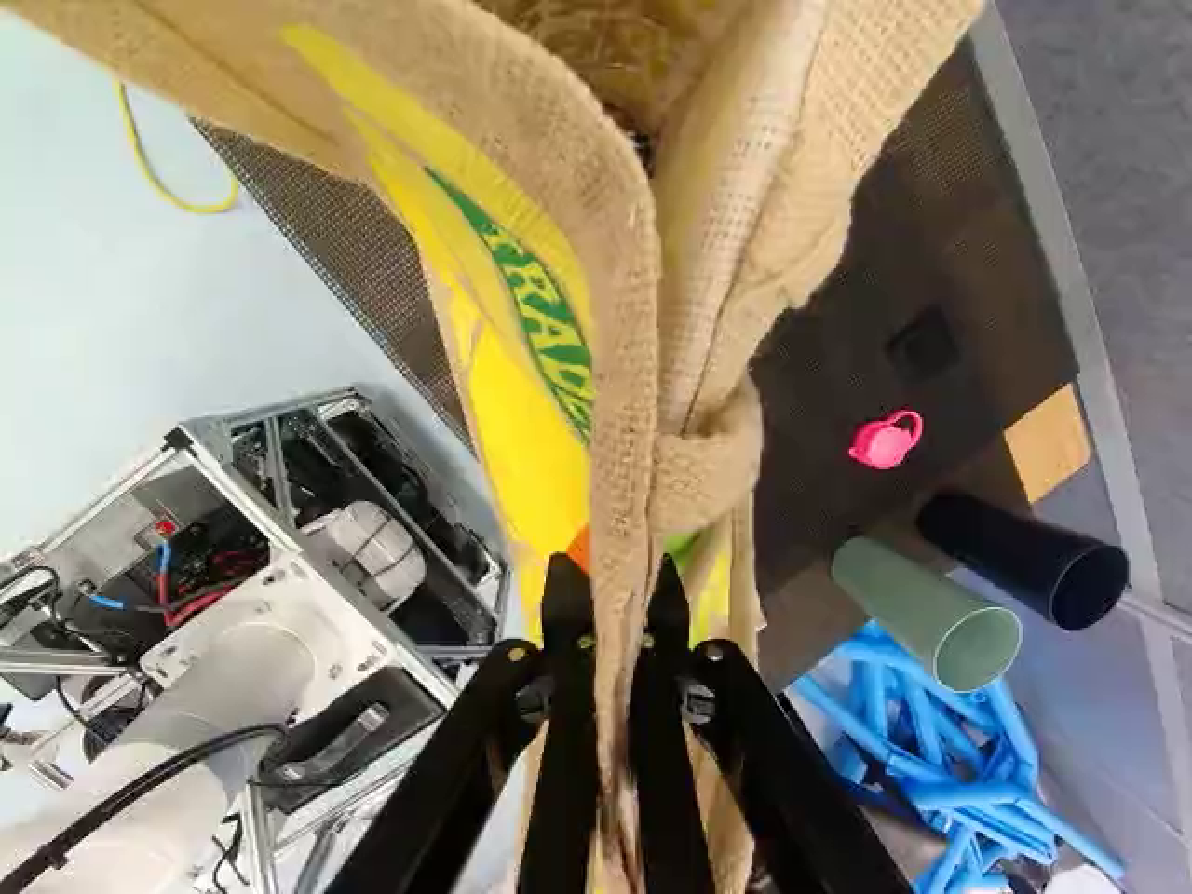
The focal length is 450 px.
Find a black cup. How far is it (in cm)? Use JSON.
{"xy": [1043, 559], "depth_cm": 41.2}
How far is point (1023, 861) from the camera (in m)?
1.44
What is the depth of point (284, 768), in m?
0.66
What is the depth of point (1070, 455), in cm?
57.0
